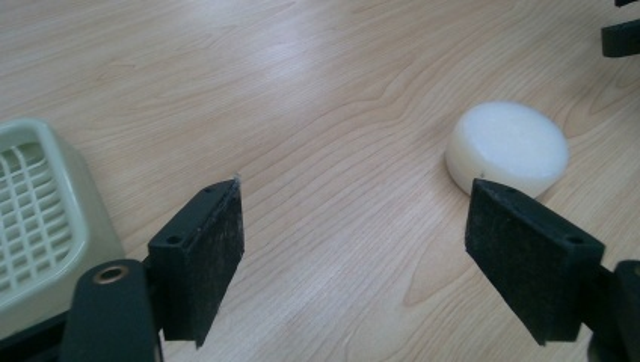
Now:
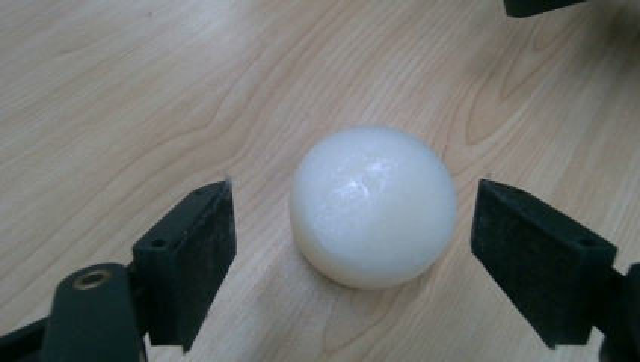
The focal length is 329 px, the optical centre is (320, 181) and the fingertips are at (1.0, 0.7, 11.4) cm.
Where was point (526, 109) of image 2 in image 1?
[610, 122]
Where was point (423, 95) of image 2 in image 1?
[530, 103]
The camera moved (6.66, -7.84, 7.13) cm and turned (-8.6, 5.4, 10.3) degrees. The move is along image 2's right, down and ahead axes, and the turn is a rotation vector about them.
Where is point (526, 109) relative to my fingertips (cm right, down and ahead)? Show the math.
Same point in image 1: (610, 122)
Lens distortion: small
Without the rotation = (610, 122) rotated by (8.6, -5.4, -10.3) degrees = (553, 28)
Parallax in y = 28 - 109 = -81 px
Pixels from centre = 28 - 181 = -153 px
Depth = (focal length * move down - pixels from centre * move ahead) / parallax = (329 * (-7.84) - (-153) * 7.13) / (-81) = (-2579.36 - (-1090.89)) / (-81) = -1488.47 / (-81) = 18.4 cm
Right of the camera = (x - centre x) * depth / focal length = (526 - 320) * 18.4 / 329 = 11.5 cm
Down from the camera = (y - centre y) * depth / focal length = (109 - 181) * 18.4 / 329 = -4.0 cm
From the fingertips = (right, down, depth) - fingertips = (11.5, -4.0, 18.4) - (1.0, 0.7, 11.4) = (10.5, -4.7, 7.0) cm
Would the fingertips close on that exact spot? no
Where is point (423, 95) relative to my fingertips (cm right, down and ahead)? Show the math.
Same point in image 1: (530, 103)
Lens distortion: small
Without the rotation = (530, 103) rotated by (8.6, -5.4, -10.3) degrees = (478, 20)
Parallax in y = 20 - 95 = -75 px
Pixels from centre = 20 - 181 = -161 px
Depth = (focal length * move down - pixels from centre * move ahead) / parallax = (329 * (-7.84) - (-161) * 7.13) / (-75) = (-2579.36 - (-1147.93)) / (-75) = -1431.43 / (-75) = 19.1 cm
Right of the camera = (x - centre x) * depth / focal length = (423 - 320) * 19.1 / 329 = 6.0 cm
Down from the camera = (y - centre y) * depth / focal length = (95 - 181) * 19.1 / 329 = -5.0 cm
From the fingertips = (right, down, depth) - fingertips = (6.0, -5.0, 19.1) - (1.0, 0.7, 11.4) = (5.0, -5.7, 7.7) cm
Would the fingertips close on that exact spot? no
